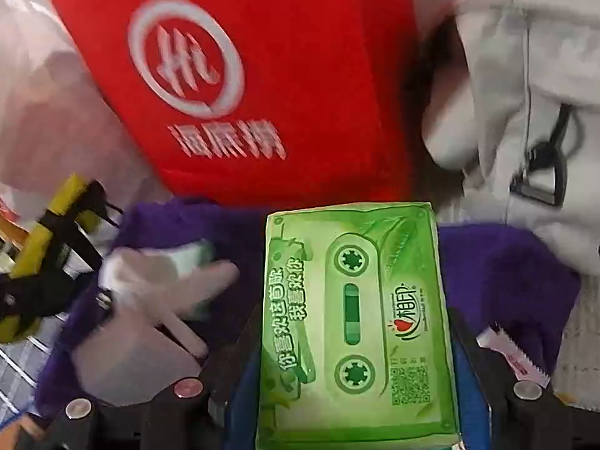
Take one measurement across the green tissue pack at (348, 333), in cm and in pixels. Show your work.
Actual size ~ 4.9 cm
Edge pixels: (262, 338), (447, 329)
Apparent size = sqrt((447 - 262)**2 + (338 - 329)**2) = 185 px
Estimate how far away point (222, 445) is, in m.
0.063
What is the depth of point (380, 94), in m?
0.204
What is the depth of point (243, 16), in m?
0.173
